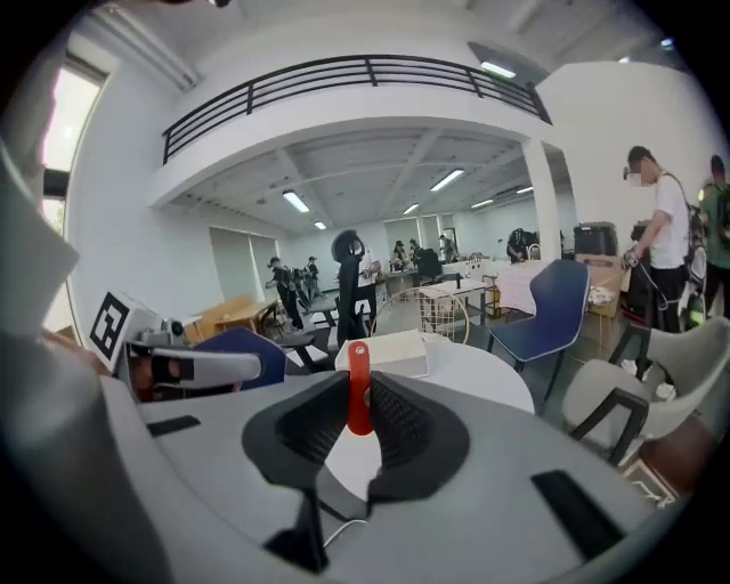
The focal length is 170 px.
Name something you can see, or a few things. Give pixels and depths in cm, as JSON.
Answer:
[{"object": "utility knife", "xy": [358, 388], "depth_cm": 10.6}]

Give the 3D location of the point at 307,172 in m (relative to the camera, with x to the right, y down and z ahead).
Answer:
(-0.950, -1.967, 2.537)

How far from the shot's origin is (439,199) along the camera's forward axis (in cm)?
461.7

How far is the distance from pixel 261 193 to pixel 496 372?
157.05 inches

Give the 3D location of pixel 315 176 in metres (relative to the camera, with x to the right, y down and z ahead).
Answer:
(-0.856, -2.009, 2.711)

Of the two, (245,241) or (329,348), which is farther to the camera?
(245,241)

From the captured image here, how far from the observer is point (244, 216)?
3660 mm

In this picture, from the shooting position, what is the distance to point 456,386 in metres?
0.350

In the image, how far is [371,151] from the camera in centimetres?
225.1

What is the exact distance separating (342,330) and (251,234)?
4606mm

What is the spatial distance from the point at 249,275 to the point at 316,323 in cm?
332.7

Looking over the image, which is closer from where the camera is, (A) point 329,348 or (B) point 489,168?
(A) point 329,348

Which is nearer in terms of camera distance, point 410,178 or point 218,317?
point 218,317

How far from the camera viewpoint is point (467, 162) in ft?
8.729

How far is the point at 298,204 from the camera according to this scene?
3.275m

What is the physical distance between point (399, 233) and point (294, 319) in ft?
12.482

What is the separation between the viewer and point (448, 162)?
2554 mm

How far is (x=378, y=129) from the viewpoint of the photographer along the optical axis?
5.733 ft
